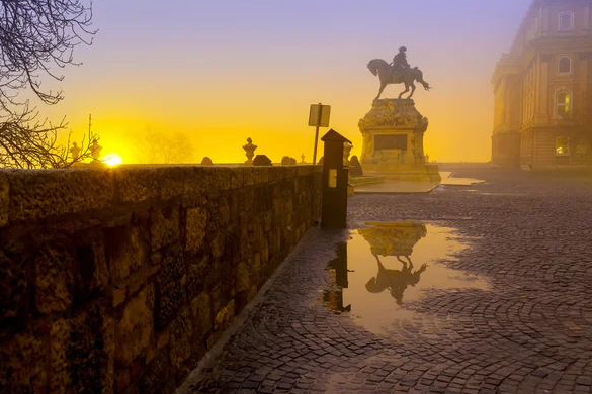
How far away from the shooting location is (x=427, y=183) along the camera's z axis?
31.0 meters

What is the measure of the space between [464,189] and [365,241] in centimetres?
1850

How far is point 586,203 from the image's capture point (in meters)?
17.1

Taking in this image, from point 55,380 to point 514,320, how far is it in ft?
13.2

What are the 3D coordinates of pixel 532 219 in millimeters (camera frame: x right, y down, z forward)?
(5784, 556, 12464)

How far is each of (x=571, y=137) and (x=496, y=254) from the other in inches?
2250

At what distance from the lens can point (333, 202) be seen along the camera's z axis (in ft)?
37.2

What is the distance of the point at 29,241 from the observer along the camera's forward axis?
1741 mm

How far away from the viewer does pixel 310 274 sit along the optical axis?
21.7 ft

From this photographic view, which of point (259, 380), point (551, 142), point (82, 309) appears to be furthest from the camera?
point (551, 142)

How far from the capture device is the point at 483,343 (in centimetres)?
405

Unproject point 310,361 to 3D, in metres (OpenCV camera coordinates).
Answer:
(0.10, 1.20, 3.71)

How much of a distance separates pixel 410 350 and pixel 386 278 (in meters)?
2.52

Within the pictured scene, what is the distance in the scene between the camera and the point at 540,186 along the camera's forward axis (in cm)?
2952

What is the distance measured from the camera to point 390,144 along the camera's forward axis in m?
34.8

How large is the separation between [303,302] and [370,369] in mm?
1762

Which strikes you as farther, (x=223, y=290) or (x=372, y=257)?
(x=372, y=257)

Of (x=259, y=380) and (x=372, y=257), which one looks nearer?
(x=259, y=380)

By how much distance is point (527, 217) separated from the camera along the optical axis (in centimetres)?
1292

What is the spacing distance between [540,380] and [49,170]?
10.5 ft

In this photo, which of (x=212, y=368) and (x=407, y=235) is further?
(x=407, y=235)

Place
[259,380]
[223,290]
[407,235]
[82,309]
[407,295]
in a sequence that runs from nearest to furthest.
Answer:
[82,309]
[259,380]
[223,290]
[407,295]
[407,235]

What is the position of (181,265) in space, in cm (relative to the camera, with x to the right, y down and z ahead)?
(-73, 43, 325)
